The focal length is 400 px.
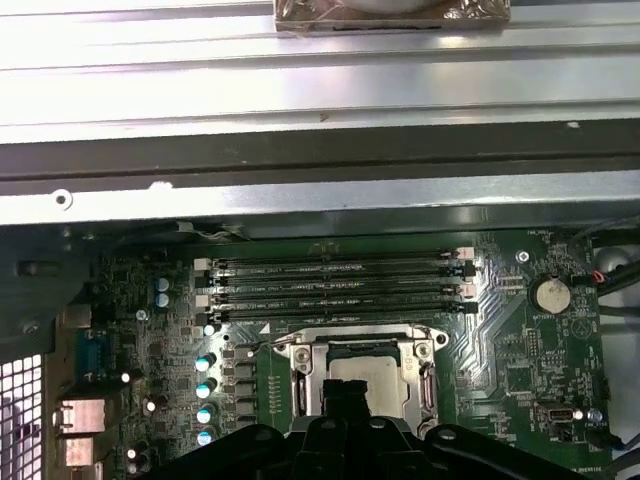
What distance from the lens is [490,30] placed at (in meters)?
0.272

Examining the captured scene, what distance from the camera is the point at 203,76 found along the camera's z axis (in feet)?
0.887

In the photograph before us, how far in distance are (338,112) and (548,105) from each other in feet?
0.472

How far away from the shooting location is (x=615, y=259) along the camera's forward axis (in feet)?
0.823

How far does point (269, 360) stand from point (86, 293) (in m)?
0.109

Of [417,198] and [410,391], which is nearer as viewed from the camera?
[417,198]

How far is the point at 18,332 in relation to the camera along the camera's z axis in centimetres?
16.5

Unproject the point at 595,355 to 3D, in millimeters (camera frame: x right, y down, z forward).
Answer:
(165, 66, 232)

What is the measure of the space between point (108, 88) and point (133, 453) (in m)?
0.232

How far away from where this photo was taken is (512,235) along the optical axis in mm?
238

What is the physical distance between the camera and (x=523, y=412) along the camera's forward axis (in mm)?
230

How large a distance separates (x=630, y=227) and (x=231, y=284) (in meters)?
0.253

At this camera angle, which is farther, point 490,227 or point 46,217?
point 490,227

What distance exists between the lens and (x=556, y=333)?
9.19 inches

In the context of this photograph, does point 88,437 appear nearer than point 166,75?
Yes

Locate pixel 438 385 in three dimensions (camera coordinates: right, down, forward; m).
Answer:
(0.071, 0.082, 0.231)

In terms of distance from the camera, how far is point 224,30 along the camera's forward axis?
27.2 centimetres
